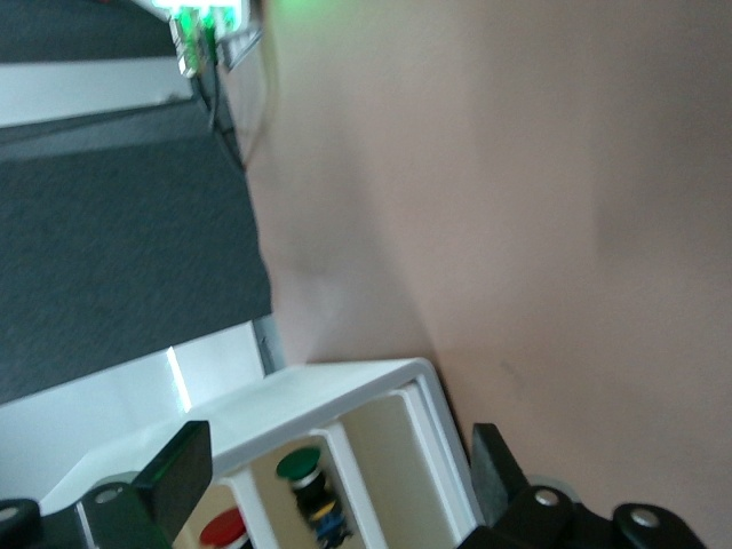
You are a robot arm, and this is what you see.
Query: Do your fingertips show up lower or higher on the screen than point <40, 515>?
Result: In the camera image, the fingertips appear higher than point <40, 515>.
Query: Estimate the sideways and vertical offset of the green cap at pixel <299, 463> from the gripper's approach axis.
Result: You'd move 47 mm left and 103 mm down.
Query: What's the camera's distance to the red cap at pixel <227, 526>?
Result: 311 mm or so.
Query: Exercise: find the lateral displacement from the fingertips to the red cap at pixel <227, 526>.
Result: Maybe 91 mm left.
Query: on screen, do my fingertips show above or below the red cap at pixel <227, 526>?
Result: The fingertips appear above the red cap at pixel <227, 526> in the picture.
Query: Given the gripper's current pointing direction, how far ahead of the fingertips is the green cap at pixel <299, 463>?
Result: Something like 183 mm.
